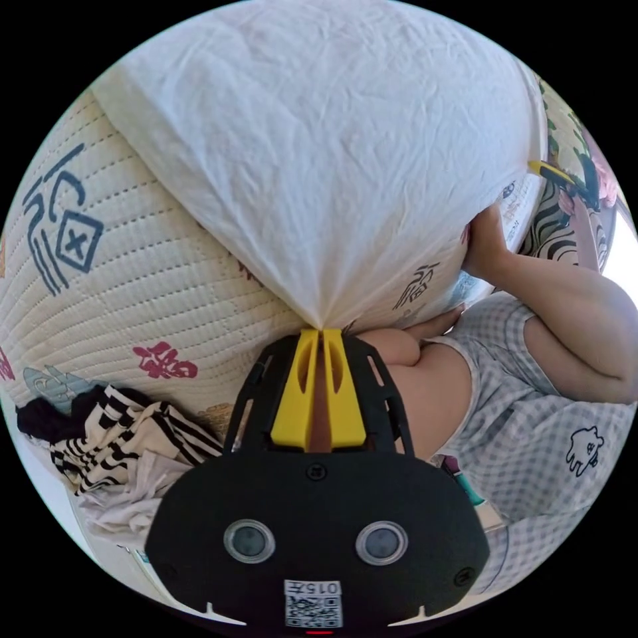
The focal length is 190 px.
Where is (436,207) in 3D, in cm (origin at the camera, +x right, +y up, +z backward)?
(8.5, 8.7, -10.6)

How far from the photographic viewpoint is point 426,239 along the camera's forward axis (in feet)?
0.420

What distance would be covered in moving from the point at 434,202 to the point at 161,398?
0.864 ft

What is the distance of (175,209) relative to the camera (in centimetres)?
4.8

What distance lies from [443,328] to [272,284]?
1.317 ft

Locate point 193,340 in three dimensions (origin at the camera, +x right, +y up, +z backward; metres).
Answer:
(-0.074, -0.009, -0.092)

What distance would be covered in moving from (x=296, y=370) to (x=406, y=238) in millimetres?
112

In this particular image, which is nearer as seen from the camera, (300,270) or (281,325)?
(300,270)

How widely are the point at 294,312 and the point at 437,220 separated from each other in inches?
5.25

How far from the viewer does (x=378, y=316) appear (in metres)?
0.199

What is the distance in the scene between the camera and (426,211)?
10.5 cm

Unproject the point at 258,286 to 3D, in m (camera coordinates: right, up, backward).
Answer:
(-0.033, 0.020, -0.093)

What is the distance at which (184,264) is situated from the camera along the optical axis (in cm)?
6.5

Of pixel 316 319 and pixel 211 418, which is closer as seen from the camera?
pixel 316 319

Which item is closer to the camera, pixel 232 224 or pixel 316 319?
pixel 232 224

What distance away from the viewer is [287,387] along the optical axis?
7.9 cm

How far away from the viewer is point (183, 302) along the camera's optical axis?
0.075 meters

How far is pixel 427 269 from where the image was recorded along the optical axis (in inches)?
6.91

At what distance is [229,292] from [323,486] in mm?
90

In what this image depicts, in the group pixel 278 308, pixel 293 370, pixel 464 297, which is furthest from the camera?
pixel 464 297

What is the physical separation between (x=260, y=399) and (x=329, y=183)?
0.322ft

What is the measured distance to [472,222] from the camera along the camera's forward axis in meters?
0.175

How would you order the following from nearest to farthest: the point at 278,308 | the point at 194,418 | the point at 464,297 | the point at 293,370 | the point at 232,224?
the point at 232,224, the point at 293,370, the point at 278,308, the point at 194,418, the point at 464,297
